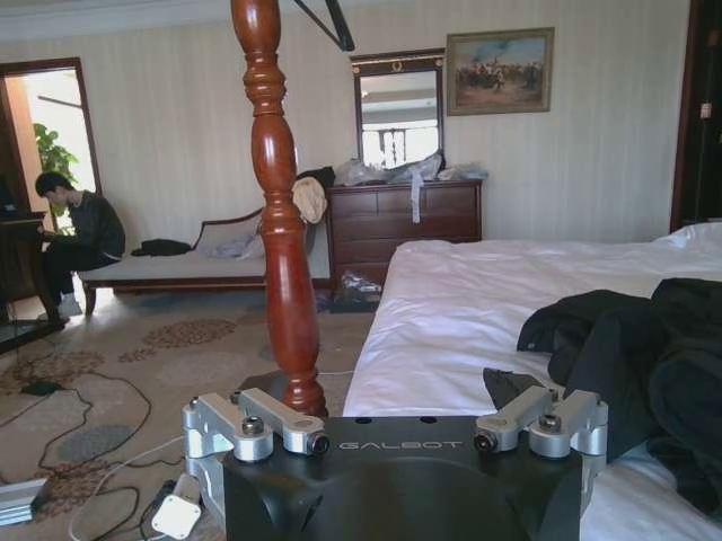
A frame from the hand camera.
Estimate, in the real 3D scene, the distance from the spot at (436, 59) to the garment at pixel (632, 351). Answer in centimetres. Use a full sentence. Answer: As the crow flies, the spot at (436, 59) to the garment at pixel (632, 351) is 354.9 cm.
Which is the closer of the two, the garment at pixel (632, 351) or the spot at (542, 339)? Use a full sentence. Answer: Checking the garment at pixel (632, 351) against the spot at (542, 339), the one with less depth is the garment at pixel (632, 351).
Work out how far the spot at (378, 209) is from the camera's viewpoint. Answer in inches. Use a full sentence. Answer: The range from the camera to the spot at (378, 209) is 132.0 in.
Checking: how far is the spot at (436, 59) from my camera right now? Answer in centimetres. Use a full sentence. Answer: The distance between the lens and the spot at (436, 59) is 350.1 cm.
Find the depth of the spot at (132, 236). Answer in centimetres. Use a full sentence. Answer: In camera coordinates, the spot at (132, 236) has a depth of 415.6 cm.
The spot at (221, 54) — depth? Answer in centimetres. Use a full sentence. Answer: The range from the camera to the spot at (221, 54) is 373.2 cm.
